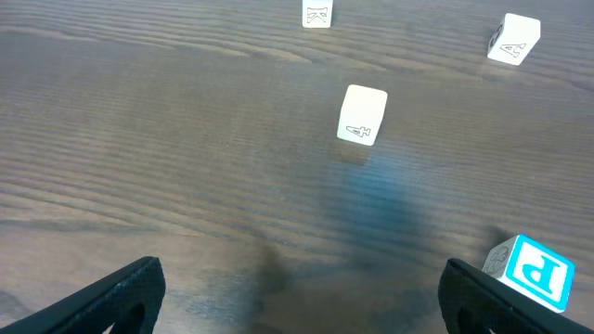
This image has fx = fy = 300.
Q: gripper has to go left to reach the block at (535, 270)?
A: Nope
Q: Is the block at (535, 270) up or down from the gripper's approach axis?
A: It's down.
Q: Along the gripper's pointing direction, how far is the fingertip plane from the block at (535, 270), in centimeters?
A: 4.6 centimeters in the pointing direction.
